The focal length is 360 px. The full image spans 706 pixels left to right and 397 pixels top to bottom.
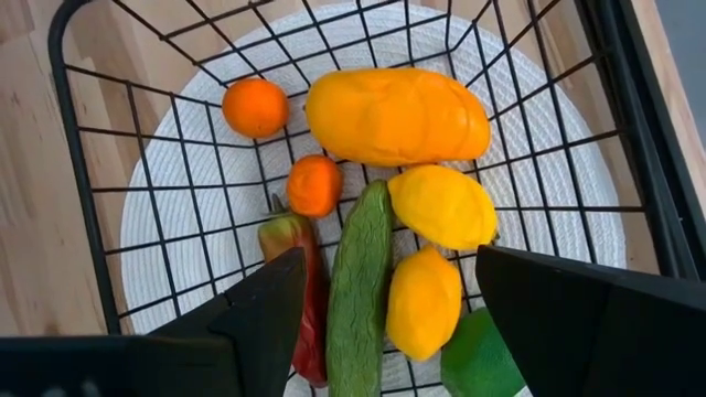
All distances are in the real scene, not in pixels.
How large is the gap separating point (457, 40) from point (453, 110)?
8.0cm

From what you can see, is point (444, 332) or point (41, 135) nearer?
point (444, 332)

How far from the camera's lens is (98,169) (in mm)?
299

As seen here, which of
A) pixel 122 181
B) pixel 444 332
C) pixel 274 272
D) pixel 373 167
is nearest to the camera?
pixel 274 272

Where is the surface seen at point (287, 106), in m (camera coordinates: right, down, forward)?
(-0.051, -0.065, 0.249)

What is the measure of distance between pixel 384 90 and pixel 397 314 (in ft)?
0.437

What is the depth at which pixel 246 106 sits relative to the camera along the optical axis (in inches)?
9.26

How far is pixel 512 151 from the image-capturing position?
251 millimetres

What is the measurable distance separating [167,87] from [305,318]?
0.215m

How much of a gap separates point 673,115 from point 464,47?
143 mm

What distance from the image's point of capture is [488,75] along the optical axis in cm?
23.3

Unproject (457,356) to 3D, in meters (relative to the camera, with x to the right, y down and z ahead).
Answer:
(0.060, 0.097, 0.220)

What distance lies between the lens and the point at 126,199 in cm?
29.4

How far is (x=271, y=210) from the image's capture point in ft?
0.902

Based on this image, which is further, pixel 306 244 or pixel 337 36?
pixel 337 36

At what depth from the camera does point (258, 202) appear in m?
0.278

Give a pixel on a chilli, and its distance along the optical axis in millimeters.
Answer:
[313, 314], 240 millimeters

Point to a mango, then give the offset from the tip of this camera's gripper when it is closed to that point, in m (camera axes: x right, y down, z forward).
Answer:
[398, 116], offset (0.011, -0.066, 0.094)

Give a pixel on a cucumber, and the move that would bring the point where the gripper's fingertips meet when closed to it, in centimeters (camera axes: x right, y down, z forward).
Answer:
(359, 288), offset (-1.1, 3.7, 11.8)

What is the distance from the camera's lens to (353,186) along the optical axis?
10.44 inches
